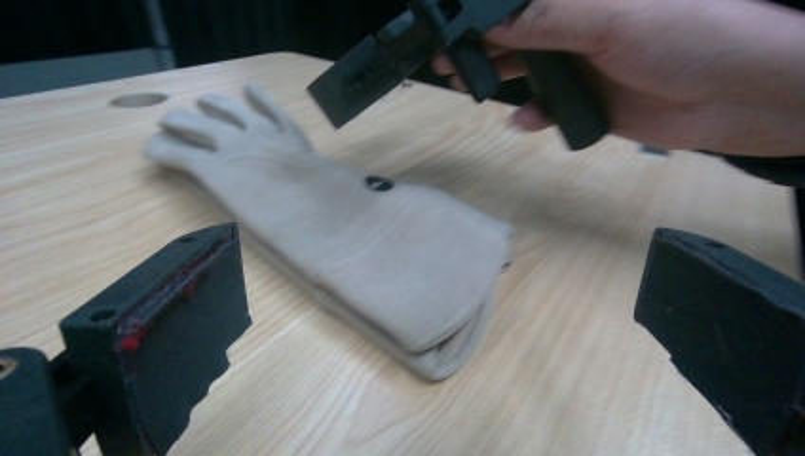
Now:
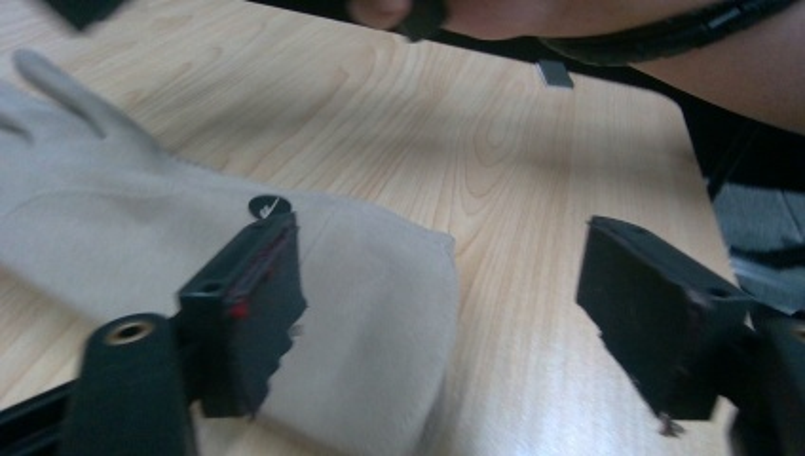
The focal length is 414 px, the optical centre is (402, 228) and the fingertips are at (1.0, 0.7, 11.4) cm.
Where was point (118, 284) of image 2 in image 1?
[269, 216]
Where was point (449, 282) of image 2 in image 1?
[500, 248]
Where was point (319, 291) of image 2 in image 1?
[400, 237]
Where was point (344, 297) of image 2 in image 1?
[418, 244]
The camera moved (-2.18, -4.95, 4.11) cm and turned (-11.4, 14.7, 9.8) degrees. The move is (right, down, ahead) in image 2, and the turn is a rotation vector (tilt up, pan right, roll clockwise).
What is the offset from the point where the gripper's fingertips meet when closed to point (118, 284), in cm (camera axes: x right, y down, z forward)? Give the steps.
Same point in image 1: (269, 216)
Lens distortion: small
With the camera's turn undone = (269, 216) rotated by (11.4, -14.7, -9.8) degrees = (126, 162)
Disparity in y = 162 − 284 = -122 px
Pixels from centre = 162 − 228 = -66 px
Depth = (focal length × move down − pixels from centre × move ahead) / disparity = (414 × (-4.95) − (-66) × 4.11) / (-122) = (-2049.3 − (-271.26)) / (-122) = -1778.04 / (-122) = 14.6 cm
Right of the camera = (x − centre x) × depth / focal length = (118 − 402) × 14.6 / 414 = -10.0 cm
Down from the camera = (y − centre y) × depth / focal length = (284 − 228) × 14.6 / 414 = 2.0 cm
From the fingertips = (right, down, depth) − fingertips = (-10.0, 2.0, 14.6) − (1.0, 0.7, 11.4) = (-11.0, 1.3, 3.2) cm
Would closing now pinch that exact spot? no
